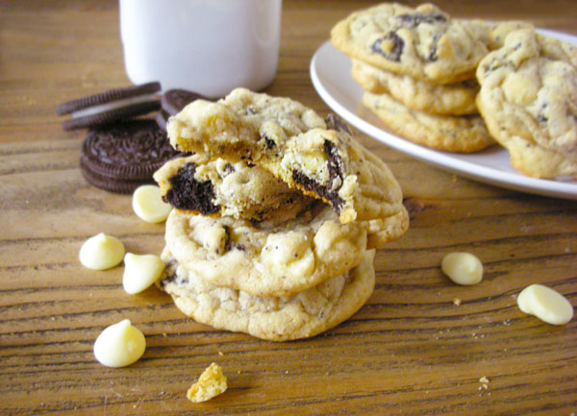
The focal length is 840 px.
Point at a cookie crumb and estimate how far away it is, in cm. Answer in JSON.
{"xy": [208, 384], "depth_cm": 23.3}
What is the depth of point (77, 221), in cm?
29.7
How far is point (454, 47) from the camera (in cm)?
30.7
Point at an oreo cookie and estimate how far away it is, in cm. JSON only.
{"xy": [110, 106], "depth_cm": 32.8}
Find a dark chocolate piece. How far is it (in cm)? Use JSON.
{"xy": [190, 192], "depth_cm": 25.2}
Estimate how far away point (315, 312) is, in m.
0.251
